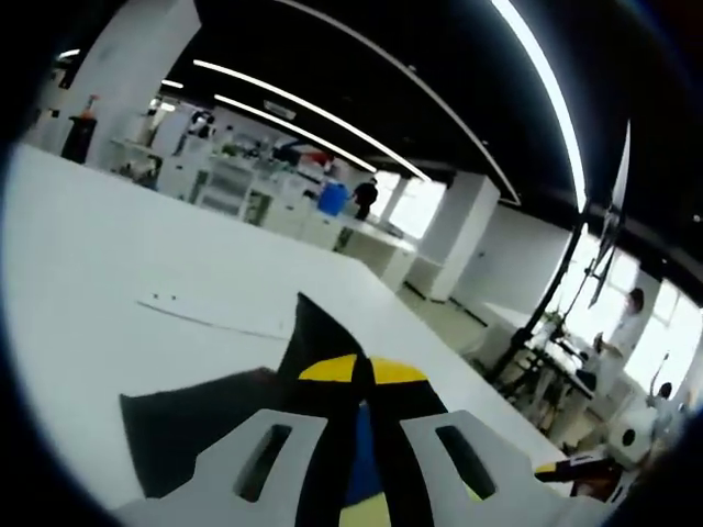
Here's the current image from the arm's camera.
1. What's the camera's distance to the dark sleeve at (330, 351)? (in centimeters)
13.2 centimeters.
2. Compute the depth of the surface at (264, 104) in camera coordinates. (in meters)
4.928 meters.
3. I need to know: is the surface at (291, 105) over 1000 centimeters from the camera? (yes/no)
No.
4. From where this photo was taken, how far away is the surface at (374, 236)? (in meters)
2.749 meters.
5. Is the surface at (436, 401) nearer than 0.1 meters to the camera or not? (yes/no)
Yes.
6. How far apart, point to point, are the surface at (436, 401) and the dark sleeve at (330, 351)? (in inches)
3.1 inches.
